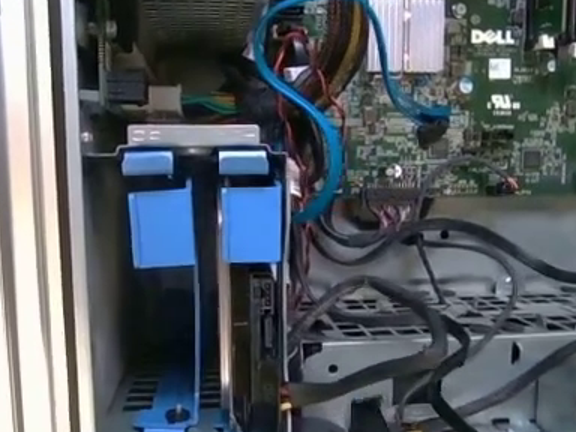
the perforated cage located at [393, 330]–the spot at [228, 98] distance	5 in
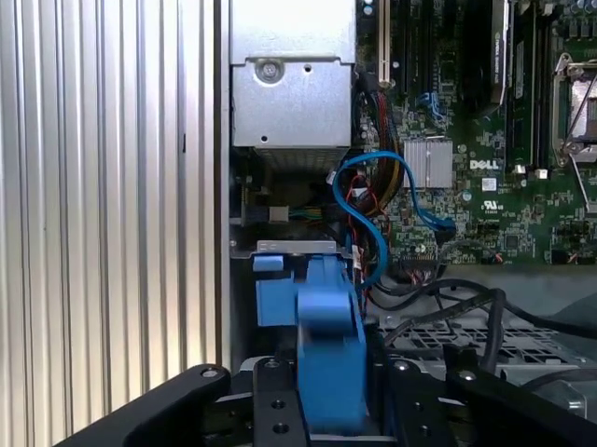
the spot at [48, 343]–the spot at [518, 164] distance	19 in
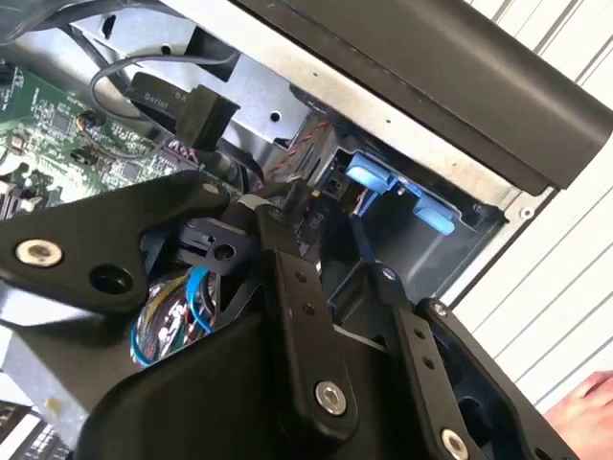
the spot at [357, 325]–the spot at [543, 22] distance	10 in
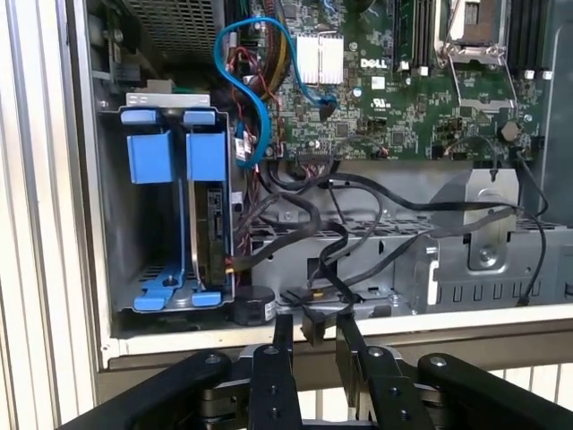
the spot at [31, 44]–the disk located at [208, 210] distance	10 in
